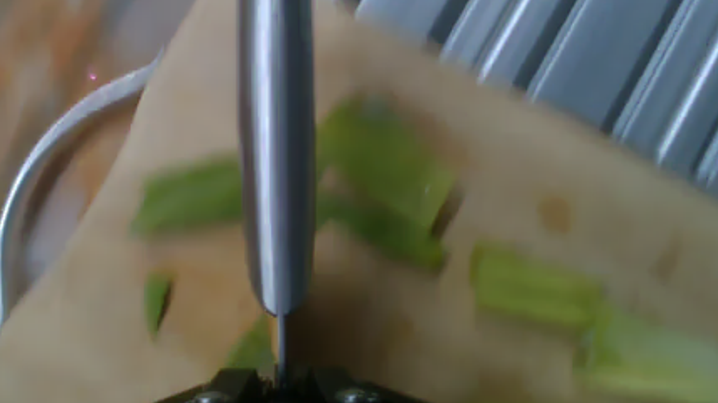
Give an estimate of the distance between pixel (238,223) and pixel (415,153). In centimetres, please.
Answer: 7.1 centimetres
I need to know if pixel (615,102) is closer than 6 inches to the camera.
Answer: No
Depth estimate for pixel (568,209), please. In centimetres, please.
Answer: 29.5 centimetres
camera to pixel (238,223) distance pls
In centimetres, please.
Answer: 27.7 centimetres
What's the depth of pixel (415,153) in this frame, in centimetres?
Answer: 28.4 centimetres
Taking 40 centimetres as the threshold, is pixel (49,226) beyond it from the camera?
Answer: No
